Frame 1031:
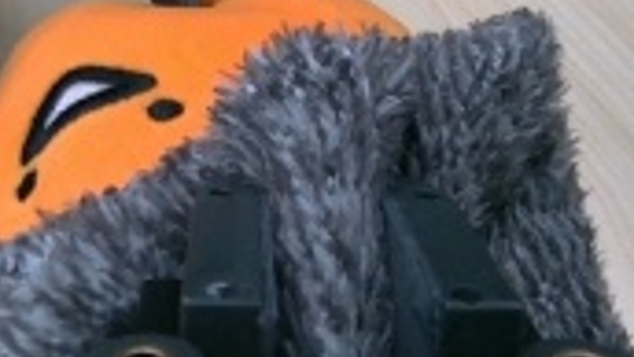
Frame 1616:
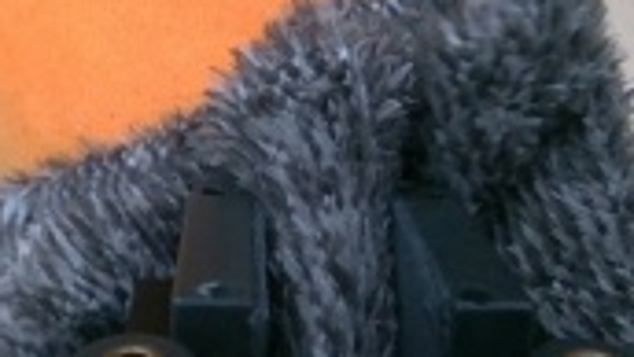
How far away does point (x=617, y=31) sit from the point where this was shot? ~8.9 inches
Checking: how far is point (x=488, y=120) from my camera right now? ~3.5 inches
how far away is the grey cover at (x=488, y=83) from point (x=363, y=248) ~0.9 inches
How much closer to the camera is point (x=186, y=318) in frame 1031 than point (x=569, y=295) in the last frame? 1.0 inches
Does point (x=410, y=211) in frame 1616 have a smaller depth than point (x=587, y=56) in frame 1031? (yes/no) Yes
